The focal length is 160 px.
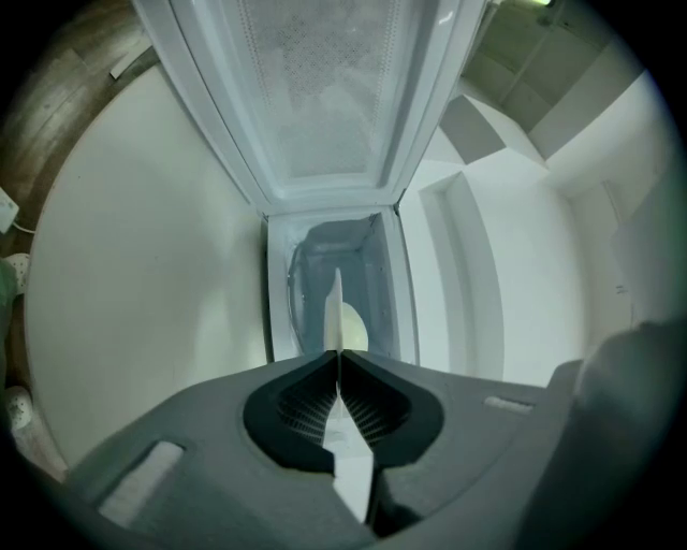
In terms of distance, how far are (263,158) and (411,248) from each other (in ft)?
2.018

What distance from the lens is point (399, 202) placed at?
26.2 centimetres

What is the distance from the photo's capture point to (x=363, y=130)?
0.142 m

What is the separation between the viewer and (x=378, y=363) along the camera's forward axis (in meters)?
0.085

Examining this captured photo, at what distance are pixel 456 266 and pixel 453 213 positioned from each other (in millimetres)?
263

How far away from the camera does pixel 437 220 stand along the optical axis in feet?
2.209

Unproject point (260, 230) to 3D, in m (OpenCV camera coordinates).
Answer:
(-0.150, -0.077, 0.274)

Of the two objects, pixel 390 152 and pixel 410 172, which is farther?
pixel 410 172

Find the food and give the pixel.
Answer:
[353, 328]

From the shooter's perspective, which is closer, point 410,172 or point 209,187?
point 209,187

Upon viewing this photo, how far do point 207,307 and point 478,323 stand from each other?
87.7cm

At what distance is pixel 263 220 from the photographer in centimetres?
27.4

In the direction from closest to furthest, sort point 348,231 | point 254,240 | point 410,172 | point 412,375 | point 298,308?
point 412,375
point 410,172
point 254,240
point 298,308
point 348,231

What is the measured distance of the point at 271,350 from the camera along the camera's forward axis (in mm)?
262

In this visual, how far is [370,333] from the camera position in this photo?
46.9 cm

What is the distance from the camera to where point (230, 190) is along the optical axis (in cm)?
18.0

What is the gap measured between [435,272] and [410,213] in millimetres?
282

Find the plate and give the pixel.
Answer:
(333, 306)

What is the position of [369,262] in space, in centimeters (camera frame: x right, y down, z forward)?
(8.0, -2.8, 46.7)
